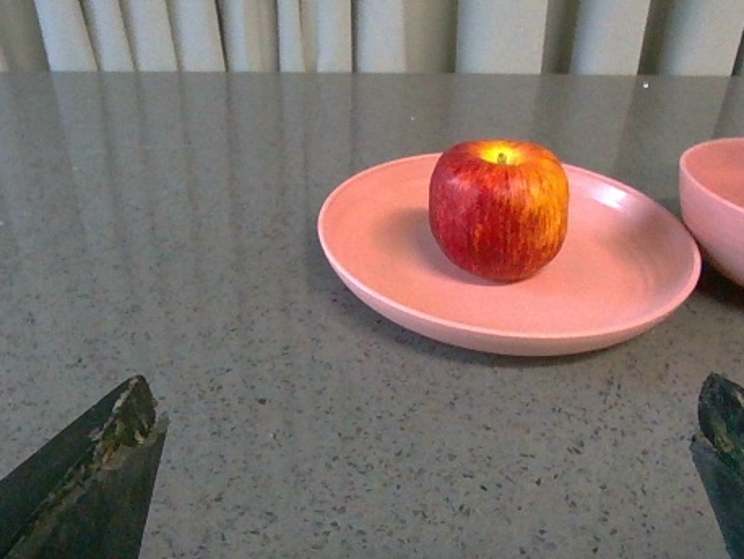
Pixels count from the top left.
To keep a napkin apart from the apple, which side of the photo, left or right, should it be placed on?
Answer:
Left.
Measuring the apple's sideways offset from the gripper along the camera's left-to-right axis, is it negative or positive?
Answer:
Positive.
